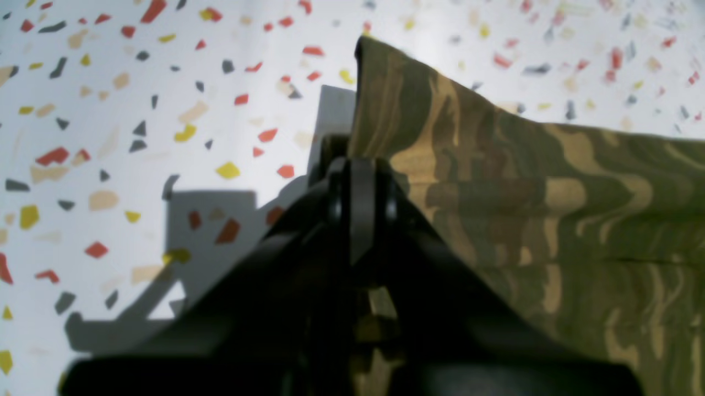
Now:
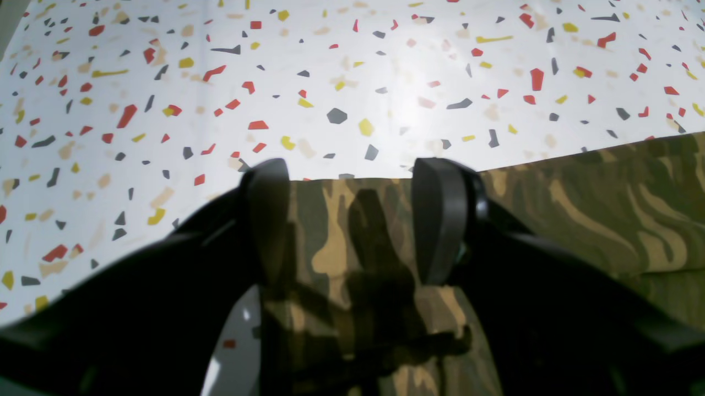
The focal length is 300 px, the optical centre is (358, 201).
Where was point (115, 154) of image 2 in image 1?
[136, 52]
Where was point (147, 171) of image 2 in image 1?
[176, 80]
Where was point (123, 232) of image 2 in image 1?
[143, 144]
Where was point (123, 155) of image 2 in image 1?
[147, 55]
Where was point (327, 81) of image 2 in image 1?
[397, 16]
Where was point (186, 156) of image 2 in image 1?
[226, 70]
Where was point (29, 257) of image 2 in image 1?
[19, 157]
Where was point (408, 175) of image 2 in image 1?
hidden
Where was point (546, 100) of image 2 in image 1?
[629, 82]
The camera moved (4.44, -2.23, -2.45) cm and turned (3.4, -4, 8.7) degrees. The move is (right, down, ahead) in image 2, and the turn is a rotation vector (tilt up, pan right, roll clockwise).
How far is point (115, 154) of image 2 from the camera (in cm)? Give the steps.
Match in image 1: (136, 52)
Lens distortion: small
With the camera's turn undone = (136, 52) rotated by (-3.4, 4, -8.7) degrees = (155, 111)
Shift in y = 111 − 154 = -43 px
Pixels from centre = 111 − 201 = -90 px
Depth = (focal length × move down − pixels from centre × move ahead) ÷ shift = (300 × (-2.23) − (-90) × (-2.45)) ÷ (-43) = (-669 − 220.5) ÷ (-43) = -889.5 ÷ (-43) = 20.7 cm
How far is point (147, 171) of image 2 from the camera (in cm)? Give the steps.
Match in image 1: (176, 80)
Lens distortion: small
With the camera's turn undone = (176, 80) rotated by (-3.4, 4, -8.7) degrees = (193, 130)
Shift in x = 193 − 147 = 46 px
Pixels from centre = 193 − 358 = -165 px
Depth = (focal length × move right − pixels from centre × move ahead) ÷ shift = (300 × 4.44 − (-165) × (-2.45)) ÷ 46 = (1332 − 404.25) ÷ 46 = 927.75 ÷ 46 = 20.2 cm
